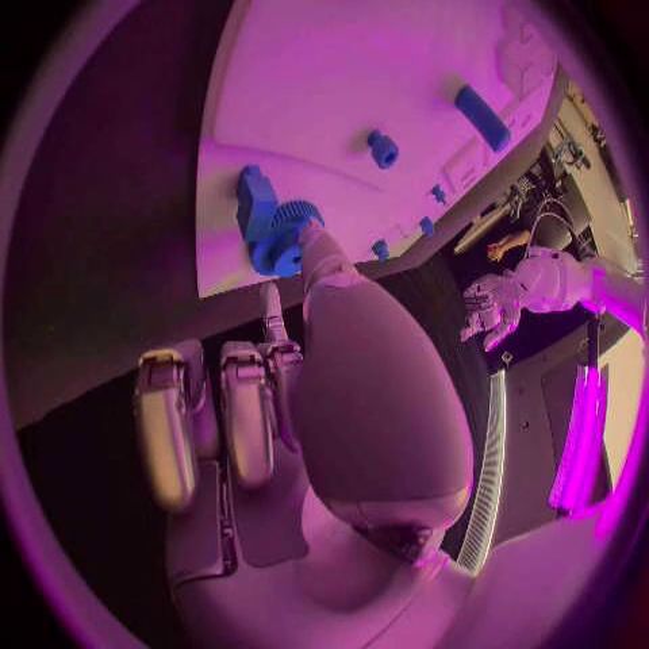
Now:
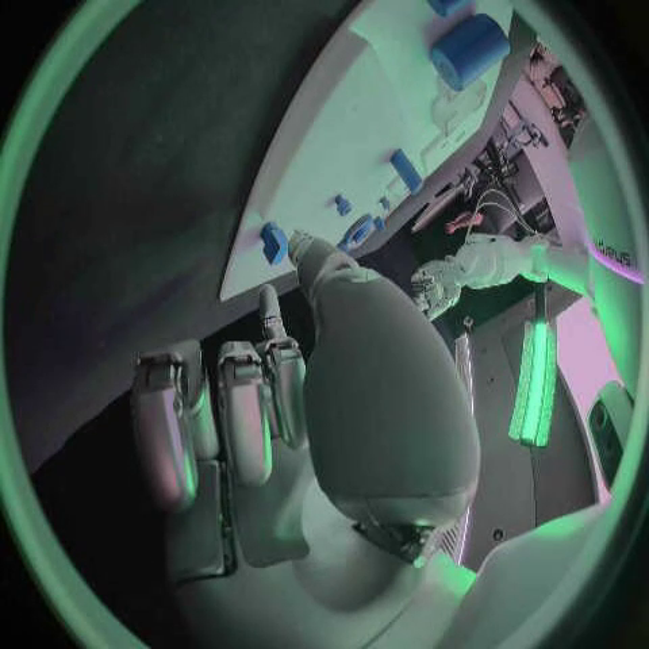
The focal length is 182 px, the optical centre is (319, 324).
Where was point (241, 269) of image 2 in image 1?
[217, 253]
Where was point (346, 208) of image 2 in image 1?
[387, 153]
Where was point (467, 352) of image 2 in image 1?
[503, 391]
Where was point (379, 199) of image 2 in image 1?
[430, 187]
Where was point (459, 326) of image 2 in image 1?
[497, 361]
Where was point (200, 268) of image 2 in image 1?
[154, 242]
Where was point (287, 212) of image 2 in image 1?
[277, 147]
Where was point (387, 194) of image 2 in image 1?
[441, 181]
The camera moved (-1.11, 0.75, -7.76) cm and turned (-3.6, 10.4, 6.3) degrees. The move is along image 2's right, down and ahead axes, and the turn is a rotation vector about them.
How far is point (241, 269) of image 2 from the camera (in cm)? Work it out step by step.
Match in image 1: (217, 253)
Lens distortion: too large to triangulate
Estimated depth ≈ 17.3 cm
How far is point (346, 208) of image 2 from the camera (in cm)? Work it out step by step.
Match in image 1: (387, 153)
Lens distortion: too large to triangulate
Estimated depth ≈ 14.8 cm
